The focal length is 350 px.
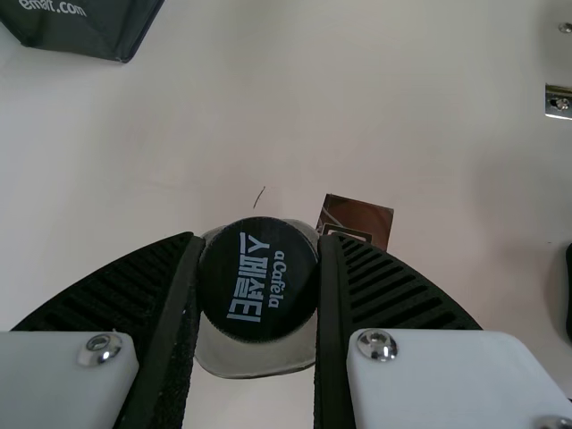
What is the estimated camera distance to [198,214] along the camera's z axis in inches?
12.08

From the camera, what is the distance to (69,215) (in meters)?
0.311

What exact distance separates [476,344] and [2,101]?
466mm

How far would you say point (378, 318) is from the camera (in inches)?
3.24

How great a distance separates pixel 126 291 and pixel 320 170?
0.245 m

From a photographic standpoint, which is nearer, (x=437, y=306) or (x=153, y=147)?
(x=437, y=306)

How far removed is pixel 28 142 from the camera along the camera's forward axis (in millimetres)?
342

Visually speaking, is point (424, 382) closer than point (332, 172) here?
Yes

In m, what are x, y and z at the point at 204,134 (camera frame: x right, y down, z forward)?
(-0.079, -0.072, 0.337)

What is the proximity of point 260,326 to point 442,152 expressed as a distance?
0.278 meters

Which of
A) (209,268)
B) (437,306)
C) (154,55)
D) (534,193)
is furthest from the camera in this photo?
(154,55)

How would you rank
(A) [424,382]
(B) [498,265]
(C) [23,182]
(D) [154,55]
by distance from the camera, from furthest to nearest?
(D) [154,55]
(C) [23,182]
(B) [498,265]
(A) [424,382]

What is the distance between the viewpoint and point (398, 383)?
60mm

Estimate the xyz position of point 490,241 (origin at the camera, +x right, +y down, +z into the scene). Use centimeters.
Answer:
(16.9, 2.7, 28.7)

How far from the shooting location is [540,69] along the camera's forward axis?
1.140 ft

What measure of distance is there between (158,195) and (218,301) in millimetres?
235

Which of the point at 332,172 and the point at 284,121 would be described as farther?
the point at 284,121

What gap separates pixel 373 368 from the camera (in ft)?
0.206

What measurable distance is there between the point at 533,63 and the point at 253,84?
0.935 feet

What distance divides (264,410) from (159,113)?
0.282 metres

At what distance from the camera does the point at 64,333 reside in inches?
2.69

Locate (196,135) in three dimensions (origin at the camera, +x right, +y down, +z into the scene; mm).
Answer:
(-87, -71, 336)

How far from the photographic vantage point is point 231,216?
0.305 metres
